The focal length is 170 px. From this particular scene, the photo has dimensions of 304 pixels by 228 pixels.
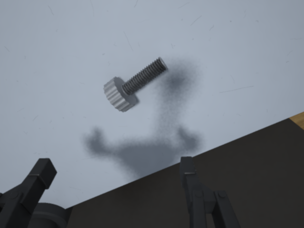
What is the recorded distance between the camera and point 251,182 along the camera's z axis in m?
0.536

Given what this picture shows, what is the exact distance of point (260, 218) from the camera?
46.0 centimetres

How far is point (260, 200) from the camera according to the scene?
0.490 metres

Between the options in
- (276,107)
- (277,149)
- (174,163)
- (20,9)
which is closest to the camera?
(20,9)

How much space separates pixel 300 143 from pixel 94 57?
25.96 inches

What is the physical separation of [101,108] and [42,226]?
27.1 centimetres

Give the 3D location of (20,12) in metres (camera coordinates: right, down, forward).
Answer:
(-0.125, -0.096, 0.164)

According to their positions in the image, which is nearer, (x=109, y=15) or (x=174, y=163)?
(x=109, y=15)

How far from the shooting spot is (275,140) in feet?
1.953

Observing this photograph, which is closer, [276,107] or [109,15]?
[109,15]

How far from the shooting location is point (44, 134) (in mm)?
246

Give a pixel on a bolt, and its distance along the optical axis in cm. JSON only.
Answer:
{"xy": [125, 91], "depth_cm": 18.7}

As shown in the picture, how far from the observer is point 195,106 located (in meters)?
0.232

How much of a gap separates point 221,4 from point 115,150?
0.230 meters

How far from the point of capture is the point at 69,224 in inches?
31.35

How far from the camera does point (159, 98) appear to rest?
223 mm

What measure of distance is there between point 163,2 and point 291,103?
21.4 centimetres

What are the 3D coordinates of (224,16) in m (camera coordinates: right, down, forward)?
(0.074, -0.098, 0.175)
